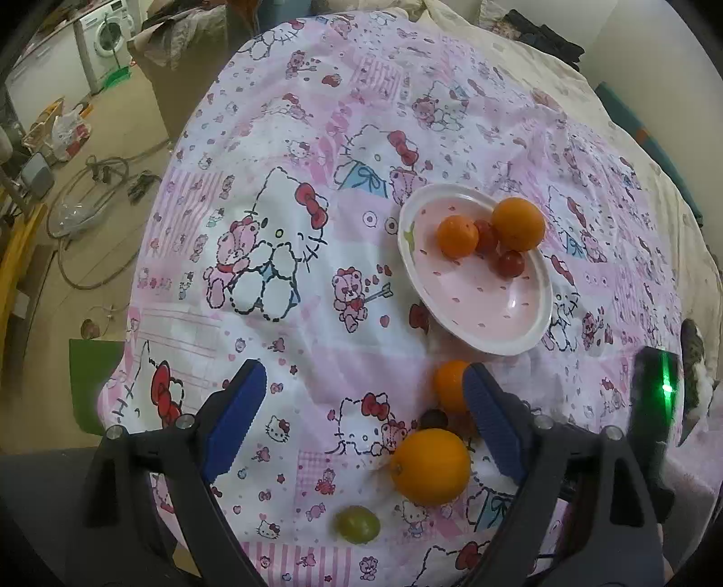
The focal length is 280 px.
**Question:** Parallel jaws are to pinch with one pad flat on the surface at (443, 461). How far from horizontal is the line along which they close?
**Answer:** Roughly 64°

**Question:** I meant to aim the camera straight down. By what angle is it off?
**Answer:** Roughly 25°

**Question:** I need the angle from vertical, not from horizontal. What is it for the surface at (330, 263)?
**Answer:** Roughly 90°

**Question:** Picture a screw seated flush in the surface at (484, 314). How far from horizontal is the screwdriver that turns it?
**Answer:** Roughly 80°

